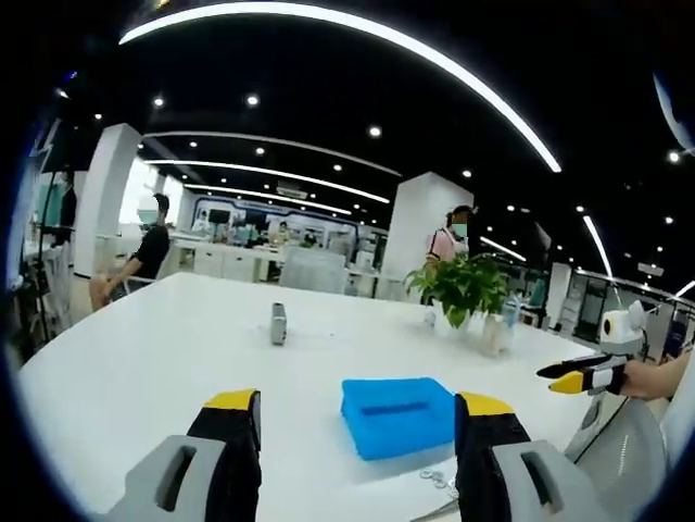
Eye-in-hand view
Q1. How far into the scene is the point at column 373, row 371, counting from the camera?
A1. 46.6 centimetres

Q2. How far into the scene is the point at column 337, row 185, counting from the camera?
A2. 461.3 centimetres

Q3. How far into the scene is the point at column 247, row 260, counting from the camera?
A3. 233.1 centimetres

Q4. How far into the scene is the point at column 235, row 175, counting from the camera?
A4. 450.6 centimetres

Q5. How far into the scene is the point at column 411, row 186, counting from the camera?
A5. 350.1 centimetres

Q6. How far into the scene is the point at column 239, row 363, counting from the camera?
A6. 36.6 centimetres

